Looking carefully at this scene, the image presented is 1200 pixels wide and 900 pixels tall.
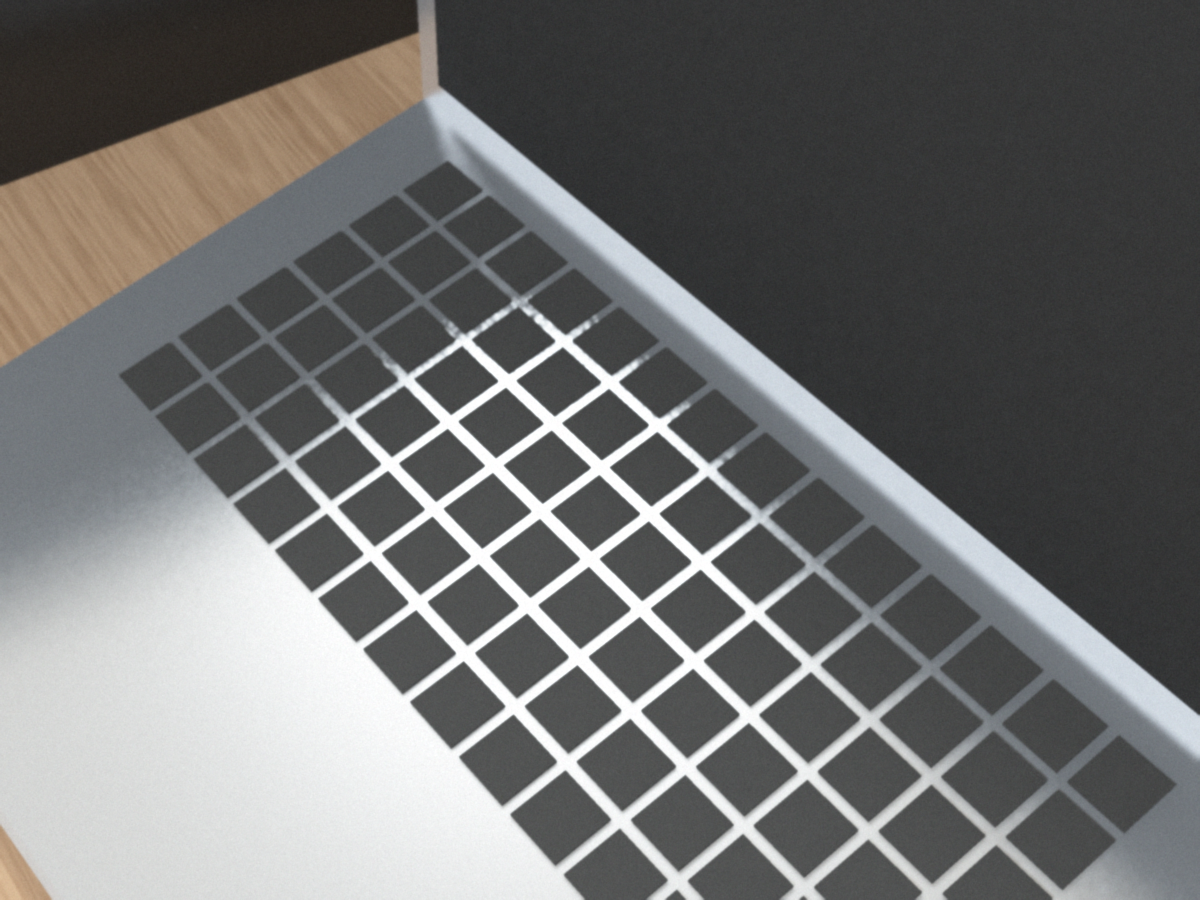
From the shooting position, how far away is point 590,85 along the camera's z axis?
0.48m

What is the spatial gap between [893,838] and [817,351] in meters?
0.12

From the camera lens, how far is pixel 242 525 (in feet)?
1.54

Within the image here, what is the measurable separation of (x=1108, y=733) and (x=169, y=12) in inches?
13.01

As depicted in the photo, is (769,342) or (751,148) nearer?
(751,148)

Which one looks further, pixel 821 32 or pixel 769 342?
pixel 769 342

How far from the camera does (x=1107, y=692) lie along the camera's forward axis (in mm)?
419

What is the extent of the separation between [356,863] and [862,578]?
133 mm

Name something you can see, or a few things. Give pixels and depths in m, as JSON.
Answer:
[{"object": "laptop", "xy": [644, 481], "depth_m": 0.464}]

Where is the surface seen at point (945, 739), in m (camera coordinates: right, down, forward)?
(0.076, 0.064, 0.415)

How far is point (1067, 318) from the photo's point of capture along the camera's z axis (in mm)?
378

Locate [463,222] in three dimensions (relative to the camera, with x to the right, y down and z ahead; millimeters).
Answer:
(-38, -63, 521)

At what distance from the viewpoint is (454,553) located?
0.46m

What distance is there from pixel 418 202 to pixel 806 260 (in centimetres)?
13.5

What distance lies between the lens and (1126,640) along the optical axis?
41.2 cm

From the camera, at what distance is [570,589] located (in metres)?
0.45

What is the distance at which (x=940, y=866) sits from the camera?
39.9 centimetres

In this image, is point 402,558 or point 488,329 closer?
point 402,558
